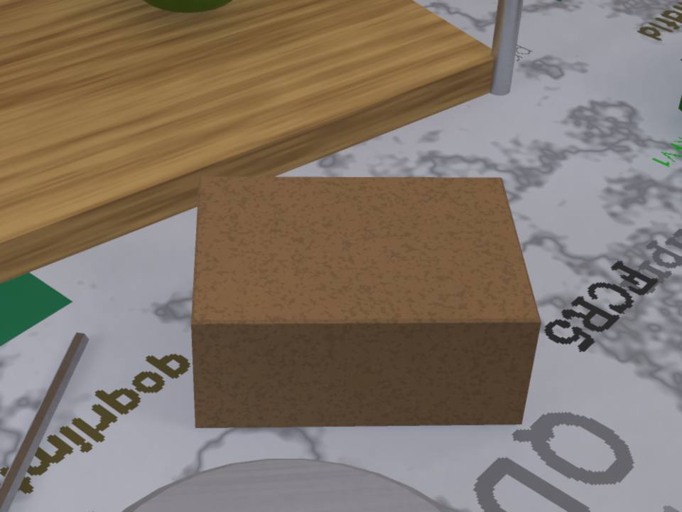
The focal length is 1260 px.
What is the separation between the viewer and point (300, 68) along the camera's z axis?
19.53 inches

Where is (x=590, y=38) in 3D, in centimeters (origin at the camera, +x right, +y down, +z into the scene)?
(11.1, -9.7, 55.9)

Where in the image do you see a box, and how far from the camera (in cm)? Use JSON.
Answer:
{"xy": [359, 303], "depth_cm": 34.7}

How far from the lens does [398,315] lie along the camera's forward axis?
344 millimetres

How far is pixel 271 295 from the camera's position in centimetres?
34.8

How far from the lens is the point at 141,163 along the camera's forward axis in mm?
440

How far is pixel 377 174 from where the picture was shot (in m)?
0.469

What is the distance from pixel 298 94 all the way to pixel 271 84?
0.041 feet

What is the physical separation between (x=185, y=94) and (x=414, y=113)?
90mm

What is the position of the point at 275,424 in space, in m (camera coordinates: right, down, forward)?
(-0.019, 0.049, 0.364)

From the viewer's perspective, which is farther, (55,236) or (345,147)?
(345,147)

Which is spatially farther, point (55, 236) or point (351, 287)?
point (55, 236)

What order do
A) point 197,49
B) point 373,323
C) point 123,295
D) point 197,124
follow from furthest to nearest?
point 197,49 → point 197,124 → point 123,295 → point 373,323

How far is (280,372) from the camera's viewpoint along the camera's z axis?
1.153 feet

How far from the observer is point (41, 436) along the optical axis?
14.00 inches

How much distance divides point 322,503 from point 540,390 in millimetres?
191

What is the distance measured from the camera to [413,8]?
1.770ft

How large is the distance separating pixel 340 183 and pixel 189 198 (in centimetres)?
7.5
